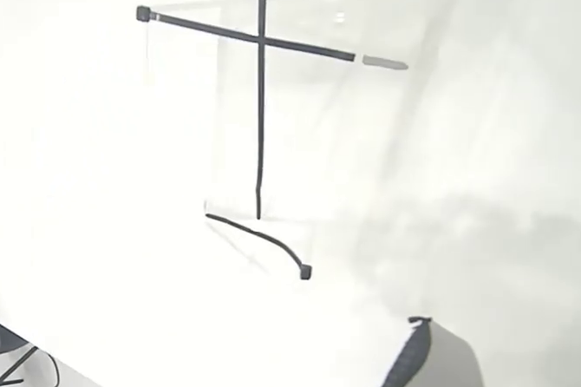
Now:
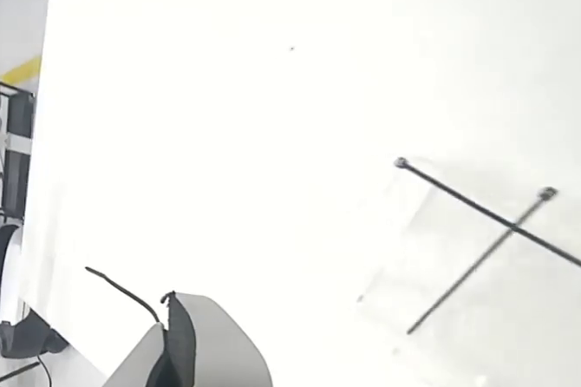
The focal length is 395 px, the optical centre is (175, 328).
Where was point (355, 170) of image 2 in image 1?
[144, 35]
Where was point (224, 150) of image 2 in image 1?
[30, 65]
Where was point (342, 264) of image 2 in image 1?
[172, 160]
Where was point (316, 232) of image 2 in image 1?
[137, 131]
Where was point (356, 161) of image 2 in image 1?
[141, 23]
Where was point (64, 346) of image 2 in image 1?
hidden
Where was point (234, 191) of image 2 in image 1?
[56, 112]
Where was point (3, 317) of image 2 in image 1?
out of view
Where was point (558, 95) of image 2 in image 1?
out of view
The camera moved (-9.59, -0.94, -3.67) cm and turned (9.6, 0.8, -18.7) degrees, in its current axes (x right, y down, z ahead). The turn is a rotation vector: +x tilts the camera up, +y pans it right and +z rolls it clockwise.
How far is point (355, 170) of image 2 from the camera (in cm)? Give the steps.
Match in image 1: (144, 35)
Lens distortion: small
Without the rotation = (144, 35) rotated by (-9.6, -0.8, 18.7) degrees = (218, 130)
Shift in x = 218 − 355 = -137 px
Pixels from centre = 218 − 175 = 43 px
Depth = (focal length × move right − pixels from centre × move ahead) / shift = (395 × (-9.59) − 43 × (-3.67)) / (-137) = (-3788.05 − (-157.81)) / (-137) = -3630.24 / (-137) = 26.5 cm
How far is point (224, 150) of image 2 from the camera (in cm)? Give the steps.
Match in image 1: (30, 65)
Lens distortion: small
Without the rotation = (30, 65) rotated by (-9.6, -0.8, 18.7) degrees = (112, 121)
Shift in x = 112 − 224 = -112 px
Pixels from centre = 112 − 175 = -63 px
Depth = (focal length × move right − pixels from centre × move ahead) / shift = (395 × (-9.59) − (-63) × (-3.67)) / (-112) = (-3788.05 − 231.21) / (-112) = -4019.26 / (-112) = 35.9 cm
